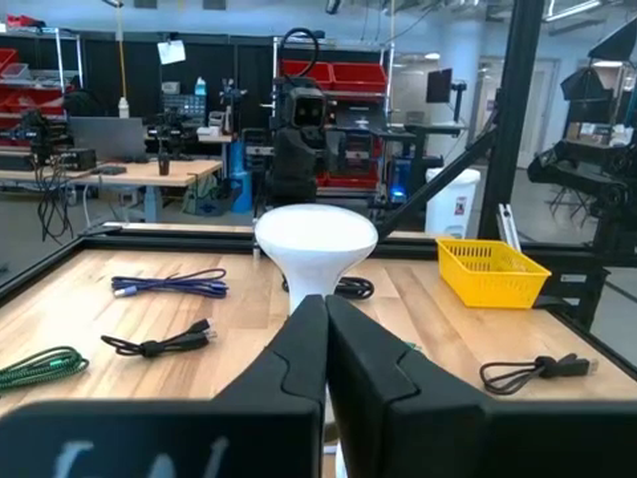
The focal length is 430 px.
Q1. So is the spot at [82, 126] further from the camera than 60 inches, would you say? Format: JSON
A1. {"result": true}

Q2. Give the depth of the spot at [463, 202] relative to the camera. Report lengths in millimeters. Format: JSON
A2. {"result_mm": 3453}

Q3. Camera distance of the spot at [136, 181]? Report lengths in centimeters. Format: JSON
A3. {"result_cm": 183.7}

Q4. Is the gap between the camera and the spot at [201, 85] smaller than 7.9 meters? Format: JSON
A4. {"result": true}

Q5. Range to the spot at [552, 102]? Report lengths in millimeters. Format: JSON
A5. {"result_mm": 5029}

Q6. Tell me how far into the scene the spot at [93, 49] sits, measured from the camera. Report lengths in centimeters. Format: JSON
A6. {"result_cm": 432.5}

